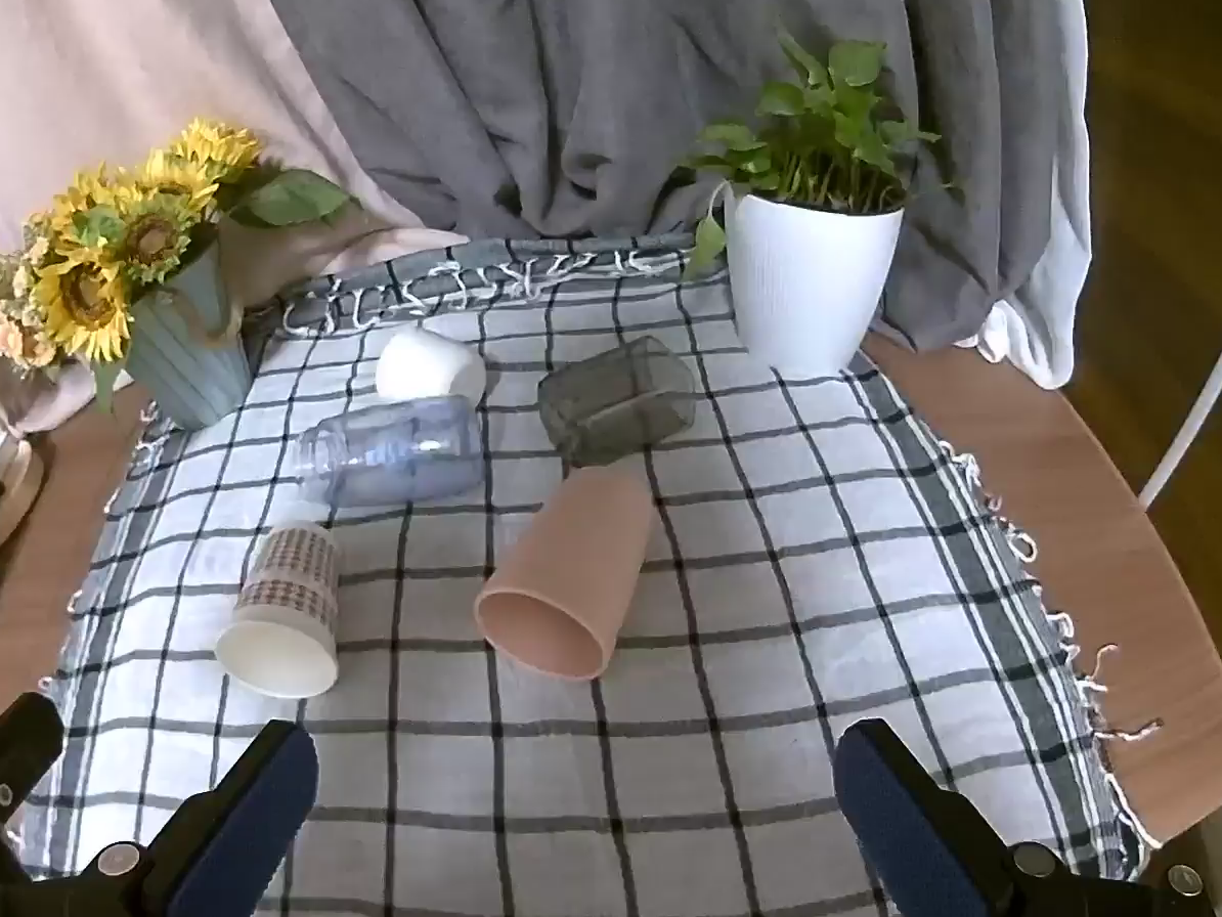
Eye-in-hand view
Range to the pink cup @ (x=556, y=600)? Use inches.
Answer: 11.4 in
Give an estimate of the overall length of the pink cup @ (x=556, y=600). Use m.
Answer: 0.119 m
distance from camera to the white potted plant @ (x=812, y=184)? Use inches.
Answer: 15.6 in
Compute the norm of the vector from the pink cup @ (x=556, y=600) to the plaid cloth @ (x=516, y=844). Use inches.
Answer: 4.9 in
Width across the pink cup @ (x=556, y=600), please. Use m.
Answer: 0.066 m
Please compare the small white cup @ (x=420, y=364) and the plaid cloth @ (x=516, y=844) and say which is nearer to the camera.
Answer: the plaid cloth
